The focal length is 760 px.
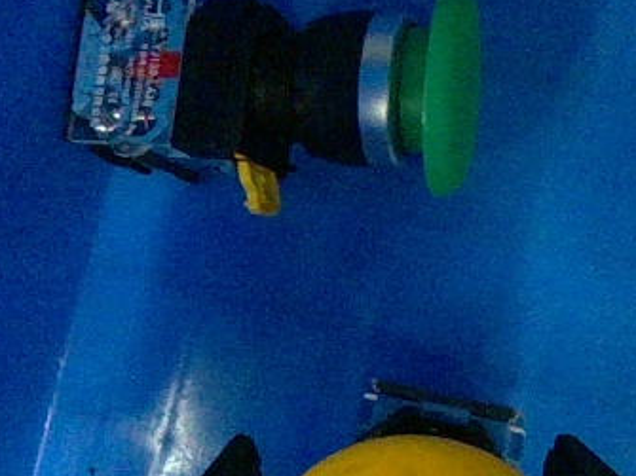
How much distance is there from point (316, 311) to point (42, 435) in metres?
0.072

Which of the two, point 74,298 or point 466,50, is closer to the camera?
point 466,50

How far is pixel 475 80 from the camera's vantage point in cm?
13.1

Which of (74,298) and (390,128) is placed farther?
(74,298)

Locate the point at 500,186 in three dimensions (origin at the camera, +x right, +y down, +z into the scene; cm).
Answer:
(3.9, -1.1, 16.1)

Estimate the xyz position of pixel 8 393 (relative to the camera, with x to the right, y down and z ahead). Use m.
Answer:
(-0.066, 0.033, 0.161)

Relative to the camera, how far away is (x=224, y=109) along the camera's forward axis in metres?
0.136

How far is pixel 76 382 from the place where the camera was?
0.577 feet

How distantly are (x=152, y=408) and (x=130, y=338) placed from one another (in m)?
0.017

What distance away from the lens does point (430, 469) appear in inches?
3.22

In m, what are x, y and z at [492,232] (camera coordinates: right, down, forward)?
(0.037, -0.001, 0.160)

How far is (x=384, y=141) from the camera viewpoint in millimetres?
131

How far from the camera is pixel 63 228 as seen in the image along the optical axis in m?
0.166

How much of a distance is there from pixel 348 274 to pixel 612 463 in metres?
0.067

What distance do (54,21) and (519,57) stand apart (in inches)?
3.75

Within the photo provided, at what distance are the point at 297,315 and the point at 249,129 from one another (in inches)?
1.85

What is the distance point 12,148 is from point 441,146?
8.1 cm

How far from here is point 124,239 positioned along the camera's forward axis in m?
0.177

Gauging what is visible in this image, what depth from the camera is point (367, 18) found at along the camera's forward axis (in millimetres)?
134

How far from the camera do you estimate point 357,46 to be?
0.427 ft
